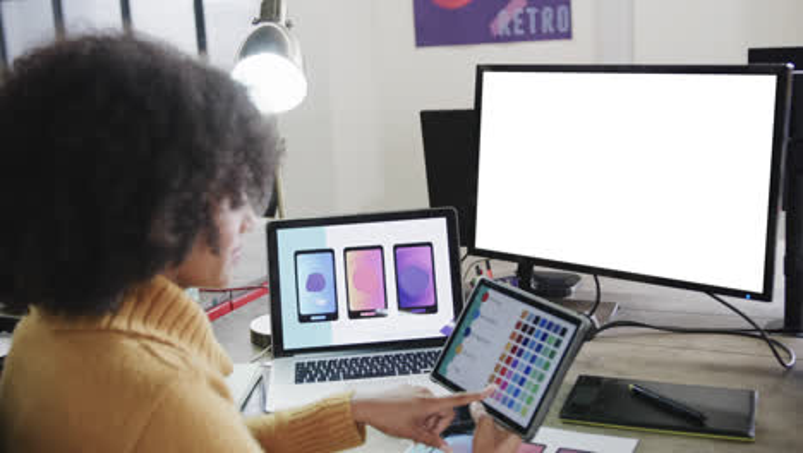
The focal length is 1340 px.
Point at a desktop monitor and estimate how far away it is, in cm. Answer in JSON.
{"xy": [633, 172], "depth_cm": 236.6}
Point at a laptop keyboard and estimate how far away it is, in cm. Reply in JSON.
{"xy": [366, 366], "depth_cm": 239.3}
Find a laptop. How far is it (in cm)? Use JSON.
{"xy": [359, 301], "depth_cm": 247.1}
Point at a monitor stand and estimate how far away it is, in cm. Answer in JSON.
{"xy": [560, 289], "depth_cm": 274.0}
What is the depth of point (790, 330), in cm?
245.2
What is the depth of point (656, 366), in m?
2.345
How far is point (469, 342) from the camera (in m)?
2.155
